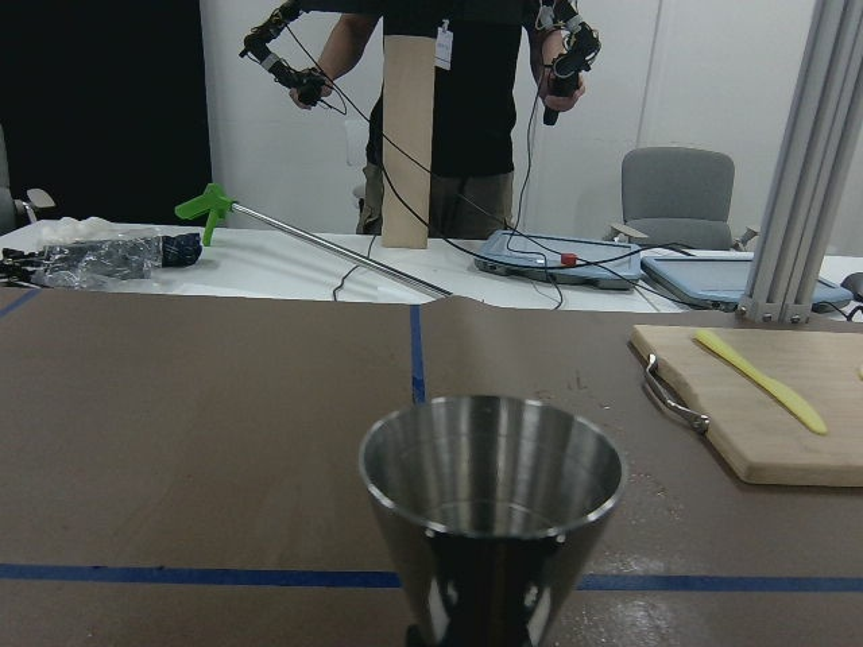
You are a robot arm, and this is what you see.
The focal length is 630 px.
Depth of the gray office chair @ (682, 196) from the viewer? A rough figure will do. 228 centimetres
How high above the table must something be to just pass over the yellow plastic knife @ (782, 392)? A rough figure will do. 2 centimetres
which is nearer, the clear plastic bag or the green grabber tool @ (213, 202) the clear plastic bag
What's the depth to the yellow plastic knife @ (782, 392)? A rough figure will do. 49 centimetres
